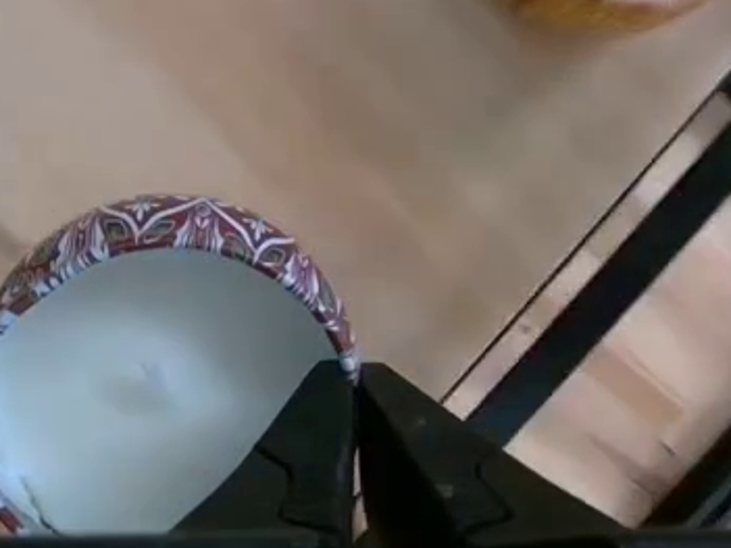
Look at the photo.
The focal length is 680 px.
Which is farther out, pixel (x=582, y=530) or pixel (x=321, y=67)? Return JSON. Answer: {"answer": "pixel (x=321, y=67)"}
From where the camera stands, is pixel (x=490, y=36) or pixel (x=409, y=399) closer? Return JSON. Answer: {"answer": "pixel (x=409, y=399)"}
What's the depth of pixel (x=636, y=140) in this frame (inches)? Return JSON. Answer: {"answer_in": 6.8}
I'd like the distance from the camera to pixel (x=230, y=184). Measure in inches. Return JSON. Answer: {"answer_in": 6.2}
